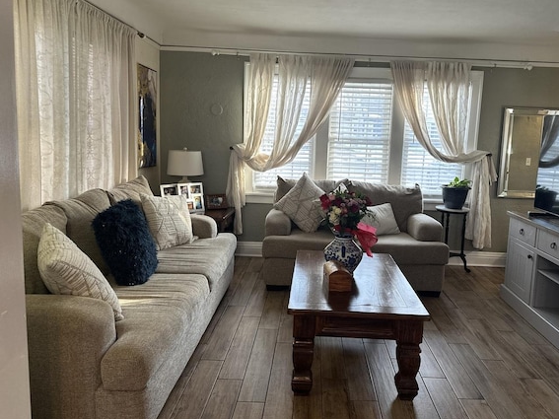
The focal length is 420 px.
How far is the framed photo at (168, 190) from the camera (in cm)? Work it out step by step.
Opposite edges: (160, 190), (178, 190)
Real span: about 18.9 cm
Apparent span = 178 - 160 = 18 px
Distance from the camera = focal length * real span / apparent span = 420 * 18.9 / 18 = 441.0 cm
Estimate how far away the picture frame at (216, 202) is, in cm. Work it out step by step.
Opposite edges: (205, 201), (227, 201)
Real span: about 24.5 cm
Apparent span = 227 - 205 = 22 px
Distance from the camera = focal length * real span / apparent span = 420 * 24.5 / 22 = 467.7 cm
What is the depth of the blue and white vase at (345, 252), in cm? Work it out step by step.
Opposite edges: (326, 245), (360, 262)
Real span: about 24.9 cm
Apparent span = sqrt((360 - 326)^2 + (262 - 245)^2) = 38 px
Distance from the camera = focal length * real span / apparent span = 420 * 24.9 / 38 = 275.2 cm
